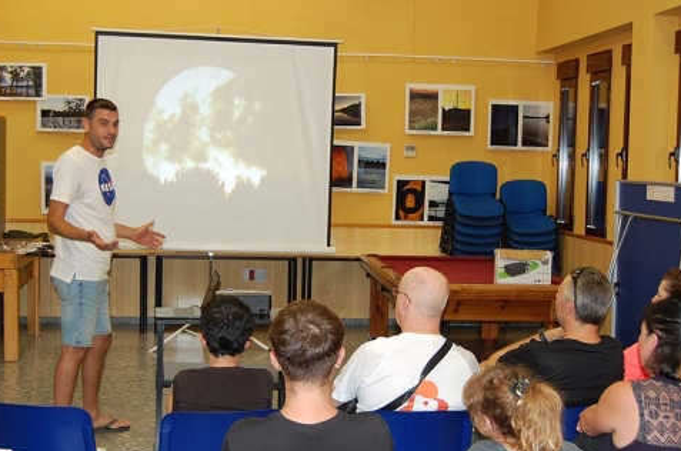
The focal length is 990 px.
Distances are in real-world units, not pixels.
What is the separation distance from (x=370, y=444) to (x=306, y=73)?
6588mm

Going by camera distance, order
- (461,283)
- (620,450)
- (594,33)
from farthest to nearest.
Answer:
1. (594,33)
2. (461,283)
3. (620,450)

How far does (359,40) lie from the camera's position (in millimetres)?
9674

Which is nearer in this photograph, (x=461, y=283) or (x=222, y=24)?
(x=461, y=283)

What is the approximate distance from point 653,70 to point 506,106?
2.40 metres

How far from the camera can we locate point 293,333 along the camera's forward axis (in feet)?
8.26

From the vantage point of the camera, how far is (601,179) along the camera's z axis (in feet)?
28.7

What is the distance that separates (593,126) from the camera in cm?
892

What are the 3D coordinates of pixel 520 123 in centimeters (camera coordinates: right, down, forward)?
(180, -102, 983)

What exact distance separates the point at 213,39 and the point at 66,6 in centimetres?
165

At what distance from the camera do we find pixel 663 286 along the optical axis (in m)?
4.33

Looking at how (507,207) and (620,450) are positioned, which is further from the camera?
(507,207)

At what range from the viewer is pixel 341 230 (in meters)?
9.68

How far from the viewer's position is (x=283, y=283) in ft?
31.3

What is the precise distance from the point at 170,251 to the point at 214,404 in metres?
5.14

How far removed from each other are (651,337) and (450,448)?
29.9 inches

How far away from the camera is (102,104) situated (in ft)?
17.0

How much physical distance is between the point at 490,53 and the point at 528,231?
1964 millimetres

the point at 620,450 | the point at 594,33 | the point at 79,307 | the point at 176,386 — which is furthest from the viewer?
the point at 594,33

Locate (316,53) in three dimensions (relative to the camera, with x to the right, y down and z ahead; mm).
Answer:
(-213, -1515, 8693)

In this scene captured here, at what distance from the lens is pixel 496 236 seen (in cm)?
907

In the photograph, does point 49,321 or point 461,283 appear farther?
point 49,321

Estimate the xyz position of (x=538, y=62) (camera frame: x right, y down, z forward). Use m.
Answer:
(2.00, -1.65, 9.89)
